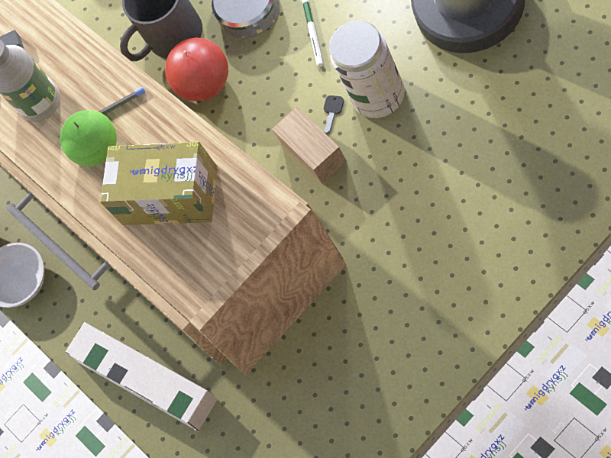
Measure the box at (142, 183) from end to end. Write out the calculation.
Real size: about 12.4 cm
Endpoints: (103, 185), (215, 181)
Size in the image = sqrt((215 - 103)^2 + (185 - 181)^2) = 112 px
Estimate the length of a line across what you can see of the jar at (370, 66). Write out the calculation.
Real size: about 6.5 cm
Endpoints: (342, 81), (391, 56)
Size in the image = sqrt((391 - 342)^2 + (81 - 56)^2) = 55 px
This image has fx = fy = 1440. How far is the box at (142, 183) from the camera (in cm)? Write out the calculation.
Distance = focal length * real size / size in the image = 1440 * 12.4 / 112 = 159.4 cm
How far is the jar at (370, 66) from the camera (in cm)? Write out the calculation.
Distance = focal length * real size / size in the image = 1440 * 6.5 / 55 = 170.2 cm
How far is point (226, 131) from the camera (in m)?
1.833
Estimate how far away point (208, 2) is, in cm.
191.7
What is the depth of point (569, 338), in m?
2.493
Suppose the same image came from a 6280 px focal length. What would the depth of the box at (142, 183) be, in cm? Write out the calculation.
Distance = focal length * real size / size in the image = 6280 * 12.4 / 112 = 695.3 cm
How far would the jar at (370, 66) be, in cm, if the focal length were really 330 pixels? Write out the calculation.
Distance = focal length * real size / size in the image = 330 * 6.5 / 55 = 39.0 cm
